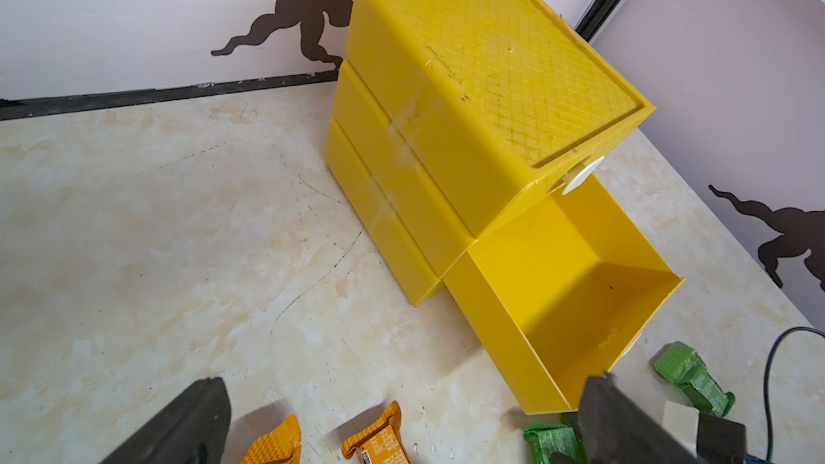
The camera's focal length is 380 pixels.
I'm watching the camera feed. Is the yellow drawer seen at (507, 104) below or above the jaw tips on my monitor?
above
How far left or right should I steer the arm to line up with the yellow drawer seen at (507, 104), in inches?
right by 3.2 inches
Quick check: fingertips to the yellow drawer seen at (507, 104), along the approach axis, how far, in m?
roughly 0.207 meters
